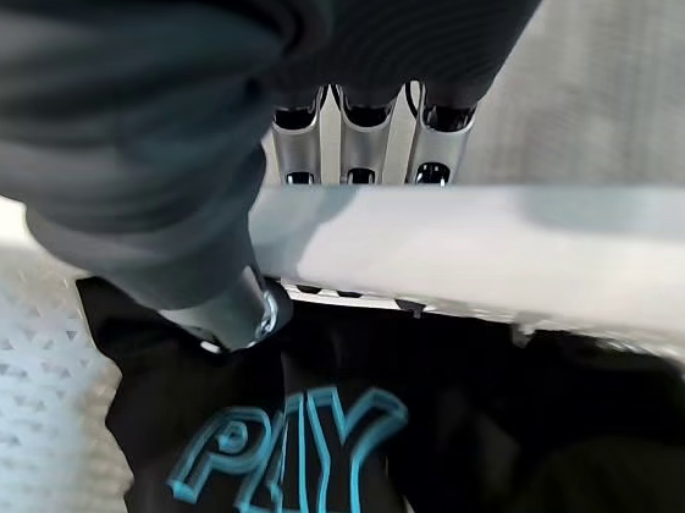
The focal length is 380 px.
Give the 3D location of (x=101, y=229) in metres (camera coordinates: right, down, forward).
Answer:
(-0.039, -0.004, 0.062)

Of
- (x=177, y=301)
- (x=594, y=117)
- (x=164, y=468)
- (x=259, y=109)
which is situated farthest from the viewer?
(x=594, y=117)

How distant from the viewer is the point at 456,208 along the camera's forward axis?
0.100 m

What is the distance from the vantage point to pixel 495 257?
9.6cm

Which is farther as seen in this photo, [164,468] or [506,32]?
[164,468]

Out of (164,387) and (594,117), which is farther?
(594,117)

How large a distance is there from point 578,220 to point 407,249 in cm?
3.9

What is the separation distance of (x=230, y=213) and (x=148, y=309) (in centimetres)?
15.2

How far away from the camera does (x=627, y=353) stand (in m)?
0.162

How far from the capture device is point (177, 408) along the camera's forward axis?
0.597ft

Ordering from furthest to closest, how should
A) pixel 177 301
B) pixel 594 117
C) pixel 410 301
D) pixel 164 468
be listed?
pixel 594 117, pixel 164 468, pixel 410 301, pixel 177 301

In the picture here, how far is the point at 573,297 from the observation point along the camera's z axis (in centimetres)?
9.2

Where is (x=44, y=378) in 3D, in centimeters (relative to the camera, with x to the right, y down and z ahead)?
(-14.9, 6.1, 18.3)

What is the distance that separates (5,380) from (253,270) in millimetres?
168

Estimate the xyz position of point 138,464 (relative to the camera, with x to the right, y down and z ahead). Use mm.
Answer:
(-98, 101, 175)

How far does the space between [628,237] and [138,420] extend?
20.8 cm

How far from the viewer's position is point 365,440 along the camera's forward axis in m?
0.170

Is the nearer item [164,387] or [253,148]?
[253,148]

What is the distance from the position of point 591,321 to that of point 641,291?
0.012 m

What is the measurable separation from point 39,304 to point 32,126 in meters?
0.190

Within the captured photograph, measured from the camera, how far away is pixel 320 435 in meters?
0.171

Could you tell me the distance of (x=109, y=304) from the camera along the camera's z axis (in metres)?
0.191

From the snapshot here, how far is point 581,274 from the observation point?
0.092 m
